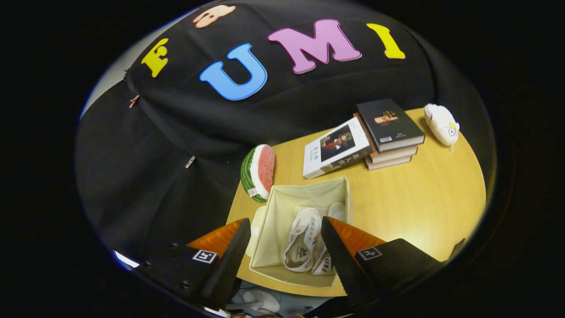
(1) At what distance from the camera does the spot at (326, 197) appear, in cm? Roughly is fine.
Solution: 36 cm
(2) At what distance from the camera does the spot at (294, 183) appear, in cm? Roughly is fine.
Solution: 59 cm
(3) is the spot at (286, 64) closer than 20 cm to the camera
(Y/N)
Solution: N
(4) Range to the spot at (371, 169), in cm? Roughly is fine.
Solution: 44 cm
